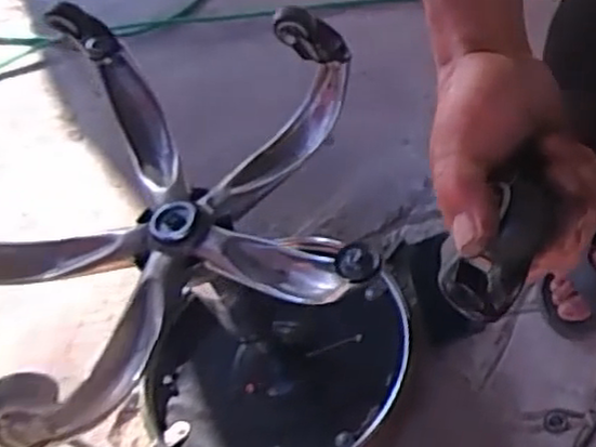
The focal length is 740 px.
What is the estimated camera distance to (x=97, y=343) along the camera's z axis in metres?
1.190

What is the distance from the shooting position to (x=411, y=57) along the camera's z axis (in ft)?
4.257

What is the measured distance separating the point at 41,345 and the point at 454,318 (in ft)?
1.987

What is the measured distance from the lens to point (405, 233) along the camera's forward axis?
1.102 metres

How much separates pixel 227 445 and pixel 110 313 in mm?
344

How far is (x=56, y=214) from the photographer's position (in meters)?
1.336

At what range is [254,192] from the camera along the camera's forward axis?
0.759m

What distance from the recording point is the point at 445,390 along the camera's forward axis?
3.140 ft

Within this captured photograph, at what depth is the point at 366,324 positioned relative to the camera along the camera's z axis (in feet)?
3.026

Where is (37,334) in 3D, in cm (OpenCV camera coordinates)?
(-35.8, 15.9, 123.6)

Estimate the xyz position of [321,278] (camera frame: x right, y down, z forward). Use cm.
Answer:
(2.4, 4.6, 63.9)

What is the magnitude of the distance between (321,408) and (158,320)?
0.912ft

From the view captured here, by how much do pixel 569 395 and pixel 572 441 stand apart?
5.4 cm

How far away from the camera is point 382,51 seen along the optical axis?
1.269 meters

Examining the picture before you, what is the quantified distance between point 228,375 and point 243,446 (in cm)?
10.3

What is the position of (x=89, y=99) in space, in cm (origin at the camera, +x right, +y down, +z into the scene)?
(-36.5, -23.4, 152.1)

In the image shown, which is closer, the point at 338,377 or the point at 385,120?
the point at 338,377

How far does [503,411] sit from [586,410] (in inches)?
4.04

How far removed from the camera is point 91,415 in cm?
64.5

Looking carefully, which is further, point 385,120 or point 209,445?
point 385,120
